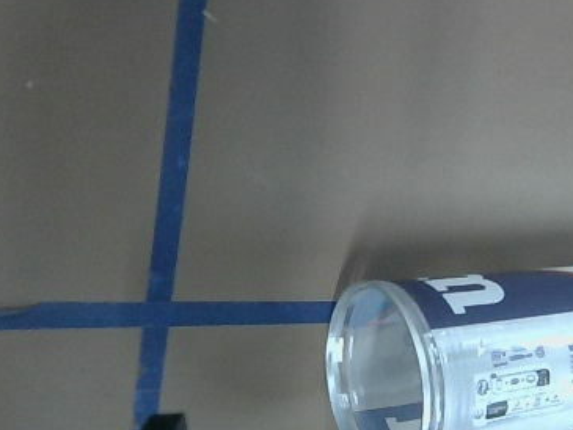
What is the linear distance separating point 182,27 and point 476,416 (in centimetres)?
18.1

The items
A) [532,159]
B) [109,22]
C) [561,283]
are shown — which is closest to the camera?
[109,22]

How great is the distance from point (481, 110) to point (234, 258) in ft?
0.436

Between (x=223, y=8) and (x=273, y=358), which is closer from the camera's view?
(x=223, y=8)

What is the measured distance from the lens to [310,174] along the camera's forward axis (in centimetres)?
30.6

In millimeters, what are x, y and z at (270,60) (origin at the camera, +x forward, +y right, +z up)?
(291, -6, 60)

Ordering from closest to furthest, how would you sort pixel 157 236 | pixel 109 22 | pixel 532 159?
1. pixel 109 22
2. pixel 157 236
3. pixel 532 159

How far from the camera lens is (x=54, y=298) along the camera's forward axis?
0.903 feet

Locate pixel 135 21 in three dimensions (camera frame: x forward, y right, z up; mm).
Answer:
(269, -53, 68)

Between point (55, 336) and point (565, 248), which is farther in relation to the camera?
point (565, 248)

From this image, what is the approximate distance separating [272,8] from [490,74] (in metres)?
0.109

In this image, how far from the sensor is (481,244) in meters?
0.349

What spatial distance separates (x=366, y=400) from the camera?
12.33 inches

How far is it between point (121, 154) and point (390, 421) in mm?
154

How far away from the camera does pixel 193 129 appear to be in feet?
0.930

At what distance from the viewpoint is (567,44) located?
0.347 m

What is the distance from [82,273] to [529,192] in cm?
21.2

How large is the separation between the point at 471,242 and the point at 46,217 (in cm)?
19.1

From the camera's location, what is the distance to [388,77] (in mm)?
312

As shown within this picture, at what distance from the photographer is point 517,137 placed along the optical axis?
345 millimetres

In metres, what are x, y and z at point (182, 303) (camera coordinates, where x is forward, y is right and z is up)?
(0.295, -0.041, -0.035)

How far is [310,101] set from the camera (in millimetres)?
300

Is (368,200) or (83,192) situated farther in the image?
(368,200)
